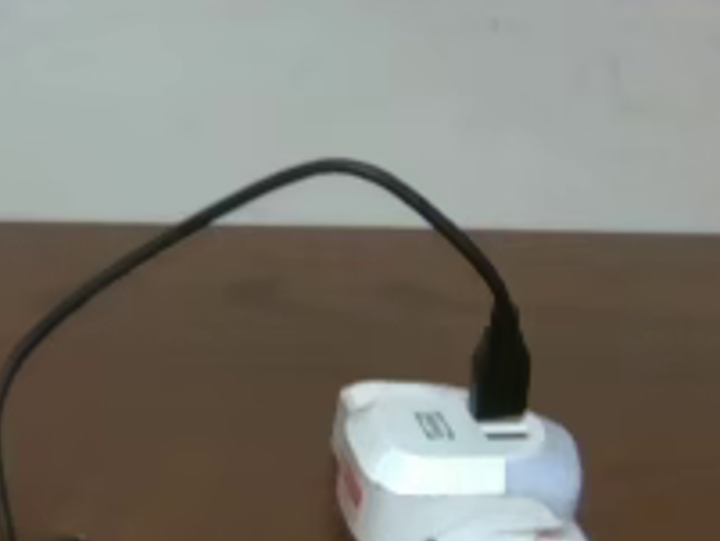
How far away from the viewer does the point at column 30, row 109 sit? I need it in centimetres. Answer in JSON.
=> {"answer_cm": 57.7}
Find the distance between the point at column 460, row 291 and the camera. I need it in centimetres. Answer in JSON.
=> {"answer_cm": 58.1}
how far is the point at column 406, row 213 from the point at column 34, row 431 in real life
I need it in centimetres. Answer in JSON.
=> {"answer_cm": 28.1}
How far does the point at column 546, row 105 lie from the point of view of this shot? I need it in centimetres. Answer in JSON.
=> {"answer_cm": 63.9}
Is the point at column 406, row 213 farther from the camera than the point at column 34, row 431, or is it the other way around? Answer in JSON.
=> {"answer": "point at column 406, row 213"}
Depth of the point at column 696, row 48 from the viewer? I need it in centimetres. Answer in JSON.
=> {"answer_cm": 64.5}
Give the depth of the point at column 130, row 48 relative to the camera. I need it in centimetres. Answer in JSON.
=> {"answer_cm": 57.8}
